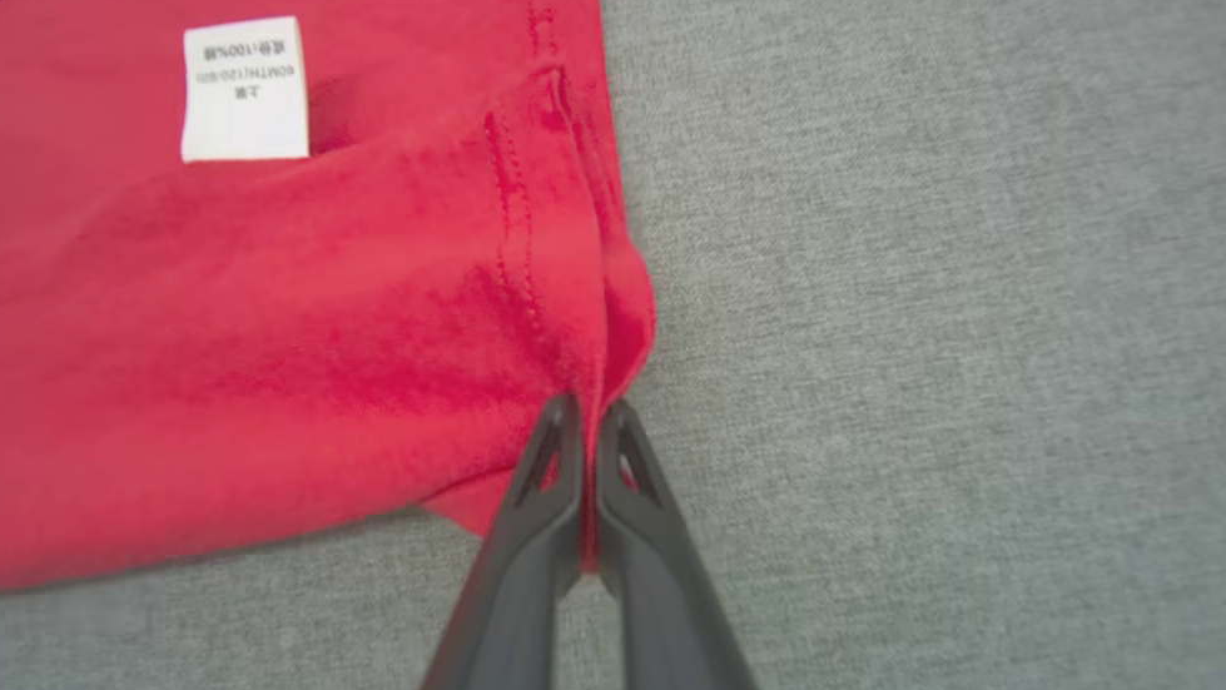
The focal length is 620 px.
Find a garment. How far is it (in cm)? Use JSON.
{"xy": [129, 356], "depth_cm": 13.5}
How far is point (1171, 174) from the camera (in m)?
0.12
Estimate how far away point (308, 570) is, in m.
0.13
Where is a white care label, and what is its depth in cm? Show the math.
Position in the image: (246, 124)
Endpoints: (240, 23), (245, 160)
Apparent size = sqrt((245 - 240)^2 + (160 - 23)^2) = 137 px
Physical size ≈ 2.9 cm
Depth = focal length * physical size / apparent size = 620 * 2.9 / 137 = 13.1 cm
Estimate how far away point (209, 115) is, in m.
0.13
